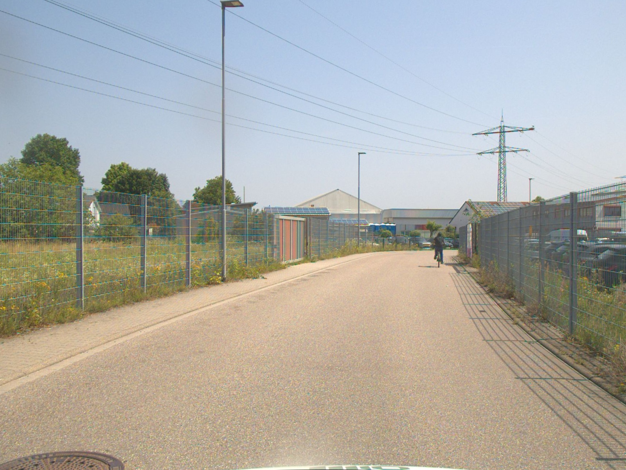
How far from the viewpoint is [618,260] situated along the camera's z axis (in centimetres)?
759

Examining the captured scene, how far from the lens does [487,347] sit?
8631mm

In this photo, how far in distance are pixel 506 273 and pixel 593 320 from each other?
8.18 metres

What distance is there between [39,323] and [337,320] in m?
4.71

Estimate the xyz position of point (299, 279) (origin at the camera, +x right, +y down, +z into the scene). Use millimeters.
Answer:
(-433, 1337, 19909)

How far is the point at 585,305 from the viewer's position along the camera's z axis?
29.2ft

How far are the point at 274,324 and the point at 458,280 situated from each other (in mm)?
12090

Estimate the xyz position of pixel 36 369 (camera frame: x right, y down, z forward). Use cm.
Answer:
(-293, 135, 677)

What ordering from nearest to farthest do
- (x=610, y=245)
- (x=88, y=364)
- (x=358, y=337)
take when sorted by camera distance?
1. (x=88, y=364)
2. (x=610, y=245)
3. (x=358, y=337)

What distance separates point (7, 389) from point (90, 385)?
2.44ft

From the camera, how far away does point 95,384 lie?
6.24 meters

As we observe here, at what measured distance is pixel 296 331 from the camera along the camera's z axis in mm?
9641

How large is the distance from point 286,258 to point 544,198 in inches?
660

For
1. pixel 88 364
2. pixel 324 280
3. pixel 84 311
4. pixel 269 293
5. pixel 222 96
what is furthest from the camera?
pixel 324 280

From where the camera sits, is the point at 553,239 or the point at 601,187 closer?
the point at 601,187

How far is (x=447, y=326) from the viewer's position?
1050 cm

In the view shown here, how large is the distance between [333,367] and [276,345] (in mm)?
1496

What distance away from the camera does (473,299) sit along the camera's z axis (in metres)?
15.0

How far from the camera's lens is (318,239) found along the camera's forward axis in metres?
33.7

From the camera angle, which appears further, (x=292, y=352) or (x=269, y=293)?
(x=269, y=293)

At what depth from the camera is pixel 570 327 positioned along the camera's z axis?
974 centimetres

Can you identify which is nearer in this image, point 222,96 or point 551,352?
point 551,352

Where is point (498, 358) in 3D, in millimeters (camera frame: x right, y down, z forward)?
(2316, 1466, 7864)
